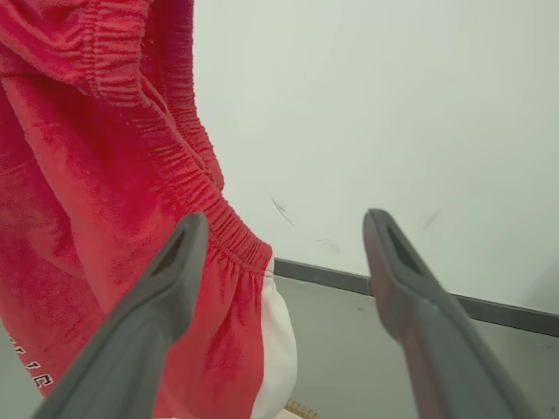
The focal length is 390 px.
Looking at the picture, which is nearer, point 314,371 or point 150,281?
point 150,281

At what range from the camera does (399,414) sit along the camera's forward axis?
1.859 ft

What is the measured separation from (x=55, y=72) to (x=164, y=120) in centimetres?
3.7

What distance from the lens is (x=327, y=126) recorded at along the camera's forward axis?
573 mm

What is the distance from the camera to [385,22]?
1.509 ft

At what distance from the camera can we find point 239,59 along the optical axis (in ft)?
1.87

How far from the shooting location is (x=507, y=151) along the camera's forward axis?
0.49m

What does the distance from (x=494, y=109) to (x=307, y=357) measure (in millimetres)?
456

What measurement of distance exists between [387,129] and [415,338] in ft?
1.62

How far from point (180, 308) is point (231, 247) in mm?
81

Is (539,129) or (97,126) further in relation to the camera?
(539,129)

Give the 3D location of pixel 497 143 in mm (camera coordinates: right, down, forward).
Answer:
(264, -80, 488)

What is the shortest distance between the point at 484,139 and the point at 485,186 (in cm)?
6.8

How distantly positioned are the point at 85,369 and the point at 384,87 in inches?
19.85

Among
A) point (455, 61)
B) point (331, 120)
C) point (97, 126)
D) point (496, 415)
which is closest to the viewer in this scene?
point (496, 415)

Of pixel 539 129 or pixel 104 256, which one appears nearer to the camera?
pixel 104 256

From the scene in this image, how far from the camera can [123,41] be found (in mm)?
113

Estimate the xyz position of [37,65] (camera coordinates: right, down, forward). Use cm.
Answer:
(-7.1, -4.2, 11.3)

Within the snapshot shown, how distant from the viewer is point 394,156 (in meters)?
0.56

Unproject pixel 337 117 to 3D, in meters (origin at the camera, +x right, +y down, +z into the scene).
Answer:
(0.082, -0.128, 0.559)

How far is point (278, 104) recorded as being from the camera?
1.925 ft

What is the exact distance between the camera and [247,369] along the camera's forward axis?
16.9 centimetres

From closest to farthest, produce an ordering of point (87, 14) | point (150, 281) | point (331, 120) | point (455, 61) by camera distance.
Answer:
1. point (150, 281)
2. point (87, 14)
3. point (455, 61)
4. point (331, 120)
